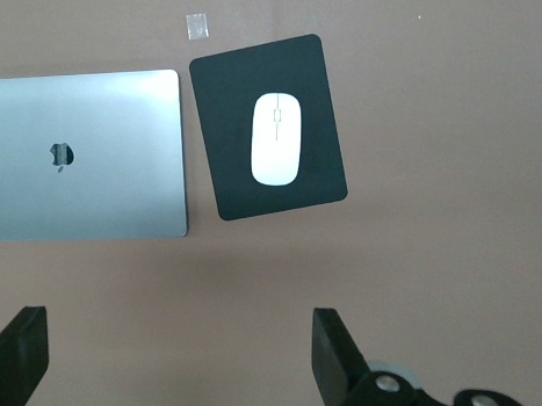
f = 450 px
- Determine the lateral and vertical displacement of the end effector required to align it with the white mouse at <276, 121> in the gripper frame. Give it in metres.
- right 0.093 m / up 0.062 m
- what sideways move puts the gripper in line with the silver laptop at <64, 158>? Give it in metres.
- left 0.174 m
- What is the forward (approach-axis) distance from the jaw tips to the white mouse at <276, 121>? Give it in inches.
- 15.6 in
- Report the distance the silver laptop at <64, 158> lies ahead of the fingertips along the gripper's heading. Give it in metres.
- 0.409 m
